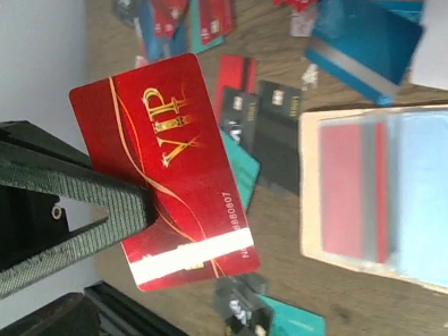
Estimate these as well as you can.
Q1. Which side of the photo, bottom or top, should a crop start from so that the red card near 146,119 disappears before the blue card near 363,43?
1: top 2: bottom
A1. 2: bottom

Q2. In a swap of the blue card near 363,43 and the red card near 146,119, is the red card near 146,119's trip across the image toward the left or right?
1: left 2: right
A2. 2: right

Q3. If a sensor reports each object's distance from the lens in meters, which reading would be lower, the blue card near 363,43 or the red card near 146,119?
1: the blue card 2: the red card
A3. 2: the red card

Q4. From the camera's view, can you rule out the blue card near 363,43 being to the right of the red card near 146,119?
1: yes 2: no
A4. 2: no

Q5. Which has less clearance from the photo's top edge, the blue card near 363,43 or the red card near 146,119?
1: the red card 2: the blue card
A5. 2: the blue card

